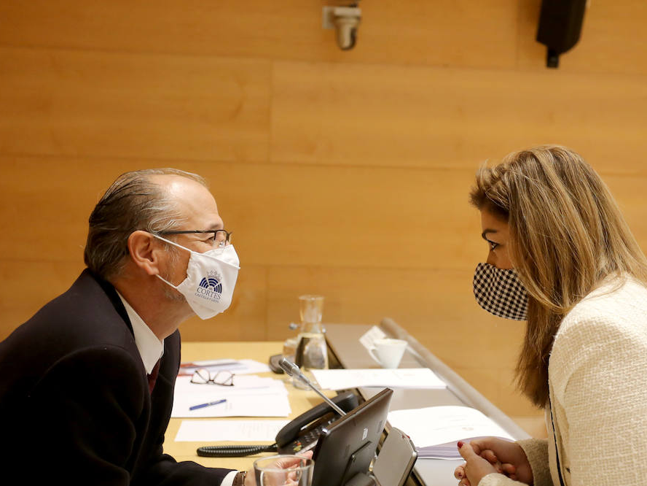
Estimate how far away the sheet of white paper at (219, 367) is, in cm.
296.1
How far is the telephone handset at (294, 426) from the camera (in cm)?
194.0
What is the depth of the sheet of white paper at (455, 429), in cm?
195.9
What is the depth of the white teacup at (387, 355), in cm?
265.6
